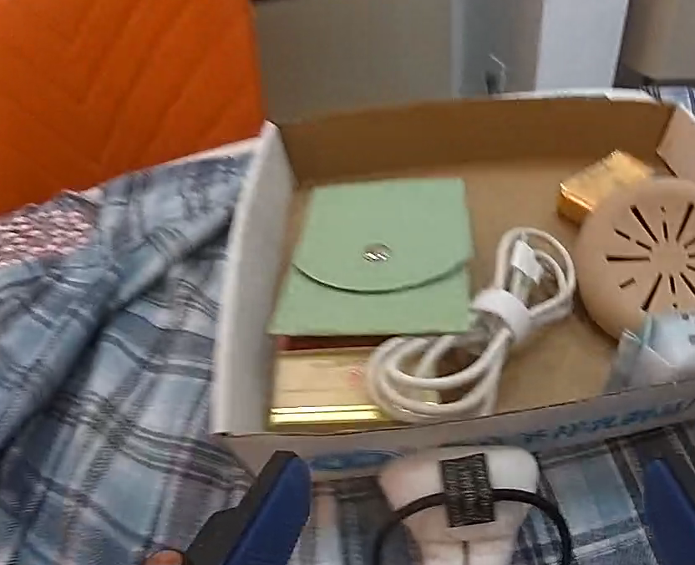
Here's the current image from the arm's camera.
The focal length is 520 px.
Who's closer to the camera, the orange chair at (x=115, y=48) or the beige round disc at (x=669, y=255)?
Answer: the beige round disc
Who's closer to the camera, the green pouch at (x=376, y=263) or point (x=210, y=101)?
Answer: the green pouch at (x=376, y=263)
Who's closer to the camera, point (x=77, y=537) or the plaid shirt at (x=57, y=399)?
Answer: point (x=77, y=537)
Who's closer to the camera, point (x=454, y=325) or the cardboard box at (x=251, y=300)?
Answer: point (x=454, y=325)
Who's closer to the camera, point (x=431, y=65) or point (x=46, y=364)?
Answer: point (x=46, y=364)
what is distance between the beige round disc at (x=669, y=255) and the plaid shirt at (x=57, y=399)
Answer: ~278 mm
